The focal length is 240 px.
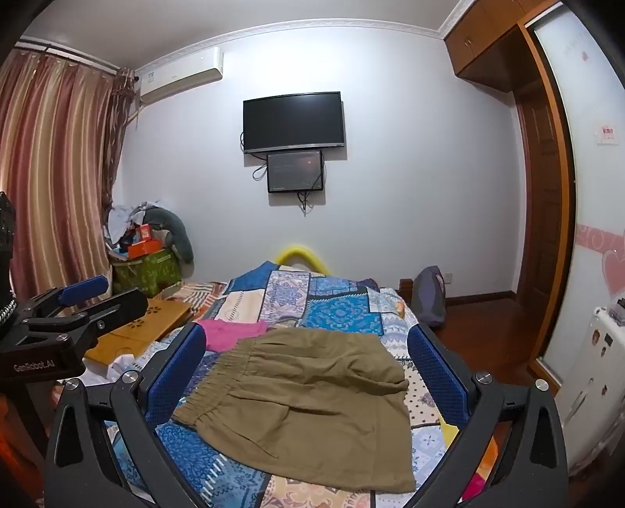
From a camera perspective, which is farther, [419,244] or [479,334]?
[419,244]

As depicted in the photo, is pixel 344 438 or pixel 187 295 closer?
pixel 344 438

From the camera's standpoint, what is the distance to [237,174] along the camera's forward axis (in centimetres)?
169.6

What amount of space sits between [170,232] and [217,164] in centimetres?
64.2

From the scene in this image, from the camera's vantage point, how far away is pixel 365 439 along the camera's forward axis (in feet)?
0.918

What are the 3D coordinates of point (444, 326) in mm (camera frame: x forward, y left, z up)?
(1511, -1023, -492)

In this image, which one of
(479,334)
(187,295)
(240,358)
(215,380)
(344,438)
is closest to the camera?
(344,438)

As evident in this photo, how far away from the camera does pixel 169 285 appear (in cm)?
169.1

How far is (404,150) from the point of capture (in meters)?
1.547

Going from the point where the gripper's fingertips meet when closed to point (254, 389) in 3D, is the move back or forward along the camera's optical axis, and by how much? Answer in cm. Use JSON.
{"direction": "forward", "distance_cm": 24.0}

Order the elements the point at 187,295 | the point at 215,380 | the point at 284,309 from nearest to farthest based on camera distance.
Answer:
the point at 215,380, the point at 284,309, the point at 187,295

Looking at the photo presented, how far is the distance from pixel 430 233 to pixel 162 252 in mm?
2074

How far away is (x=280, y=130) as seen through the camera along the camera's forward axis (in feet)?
4.991

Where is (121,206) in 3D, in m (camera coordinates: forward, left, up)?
(1.725, 1.703, 0.498)

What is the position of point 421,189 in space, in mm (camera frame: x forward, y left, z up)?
(1609, -871, 528)

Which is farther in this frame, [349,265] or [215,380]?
[349,265]

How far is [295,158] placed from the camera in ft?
5.132

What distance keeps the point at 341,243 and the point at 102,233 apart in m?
1.929

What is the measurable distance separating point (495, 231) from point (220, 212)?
2.333m

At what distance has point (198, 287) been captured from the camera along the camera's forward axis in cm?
125.6

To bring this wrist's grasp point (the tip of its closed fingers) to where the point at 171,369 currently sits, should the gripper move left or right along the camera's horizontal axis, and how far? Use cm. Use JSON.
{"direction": "left", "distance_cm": 5.1}

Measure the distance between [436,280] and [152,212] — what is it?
2222mm

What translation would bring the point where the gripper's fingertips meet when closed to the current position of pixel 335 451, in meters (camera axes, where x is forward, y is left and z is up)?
(0.123, -0.040, -0.226)

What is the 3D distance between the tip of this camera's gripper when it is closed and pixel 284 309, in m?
0.735

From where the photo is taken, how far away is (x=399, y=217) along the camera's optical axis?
1.679m

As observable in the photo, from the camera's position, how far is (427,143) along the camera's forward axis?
4.965 feet

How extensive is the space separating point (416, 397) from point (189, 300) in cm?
109.2
